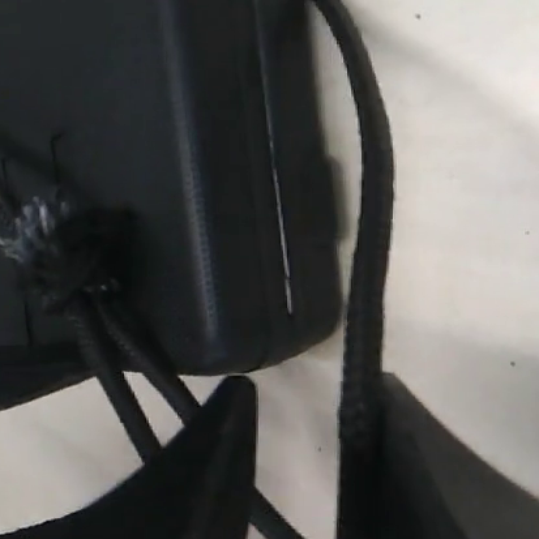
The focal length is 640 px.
How distant is the knot at column 50, row 246 from the gripper fingertips? Round it. Don't use digits.

eleven centimetres

How much farther forward along the gripper's pointing direction is the case at column 135, row 102 than the fingertips? Round it. Don't use digits.

nine centimetres

vertical distance from gripper axis to the case at column 135, row 102 (end-effector frame)? Round it. Don't use digits.

five centimetres up

The case at column 135, row 102 right of the gripper?

no

